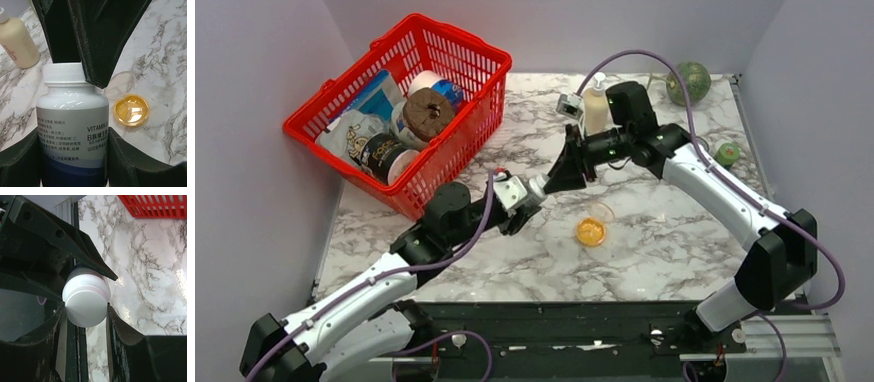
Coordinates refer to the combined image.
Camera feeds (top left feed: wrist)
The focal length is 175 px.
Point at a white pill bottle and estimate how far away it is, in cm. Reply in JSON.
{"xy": [72, 134], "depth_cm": 10.1}
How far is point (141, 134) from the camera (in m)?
0.348
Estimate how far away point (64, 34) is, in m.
0.129
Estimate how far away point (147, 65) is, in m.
0.428
